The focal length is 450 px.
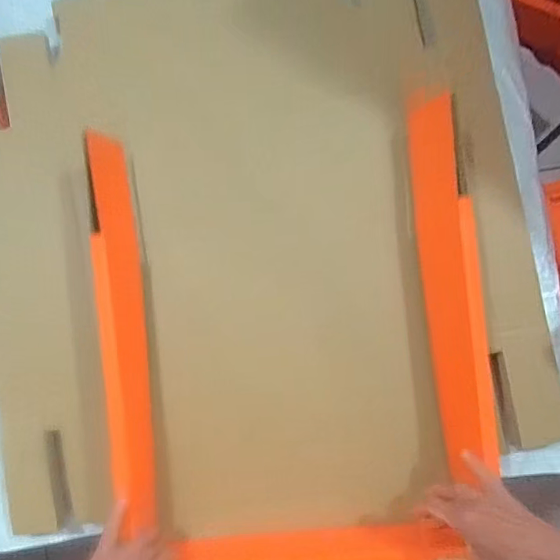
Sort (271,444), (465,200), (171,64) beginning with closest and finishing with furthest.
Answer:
(465,200) < (271,444) < (171,64)

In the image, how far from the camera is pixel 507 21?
0.665 m

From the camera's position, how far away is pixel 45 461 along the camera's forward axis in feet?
1.667

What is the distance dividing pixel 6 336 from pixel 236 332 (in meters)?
0.292

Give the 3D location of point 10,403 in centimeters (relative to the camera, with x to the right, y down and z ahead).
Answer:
(-34.1, 15.6, 51.7)

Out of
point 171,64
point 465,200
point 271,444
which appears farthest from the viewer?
point 171,64

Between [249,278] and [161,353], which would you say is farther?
[249,278]

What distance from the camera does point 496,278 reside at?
59.5cm

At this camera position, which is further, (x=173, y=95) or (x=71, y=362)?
(x=173, y=95)

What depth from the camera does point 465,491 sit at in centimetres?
46.9

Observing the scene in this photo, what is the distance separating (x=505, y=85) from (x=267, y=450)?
0.562 meters

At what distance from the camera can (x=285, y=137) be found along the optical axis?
2.049ft

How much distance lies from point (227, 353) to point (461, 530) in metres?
0.315

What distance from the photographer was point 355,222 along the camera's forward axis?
0.587 m

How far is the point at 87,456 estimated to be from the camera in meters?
0.507

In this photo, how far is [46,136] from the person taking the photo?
56.4 cm

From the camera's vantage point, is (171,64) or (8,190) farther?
(171,64)

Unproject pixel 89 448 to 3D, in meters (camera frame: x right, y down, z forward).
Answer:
(-0.234, 0.206, 0.508)

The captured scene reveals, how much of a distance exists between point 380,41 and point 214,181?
0.933 feet

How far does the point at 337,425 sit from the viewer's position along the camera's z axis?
1.867 feet

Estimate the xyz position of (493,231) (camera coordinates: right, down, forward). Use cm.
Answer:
(26.3, -5.6, 60.3)

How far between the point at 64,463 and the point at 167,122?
0.461 metres

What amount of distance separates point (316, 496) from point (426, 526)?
129 millimetres
